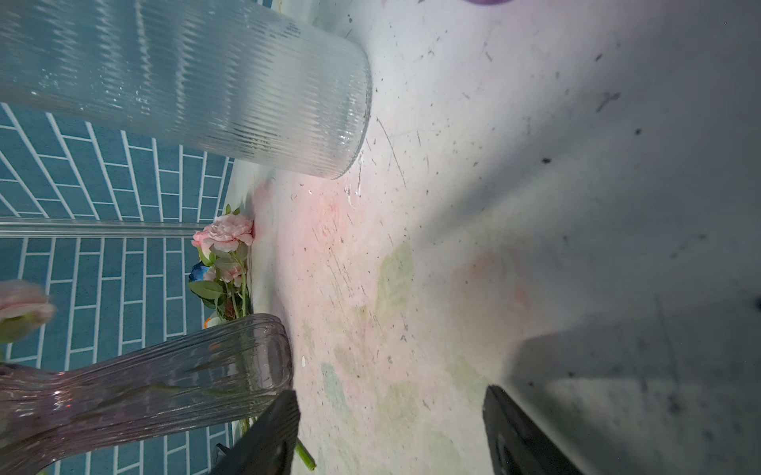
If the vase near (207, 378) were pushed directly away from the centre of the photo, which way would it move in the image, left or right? Left.
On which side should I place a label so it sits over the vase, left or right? Left.
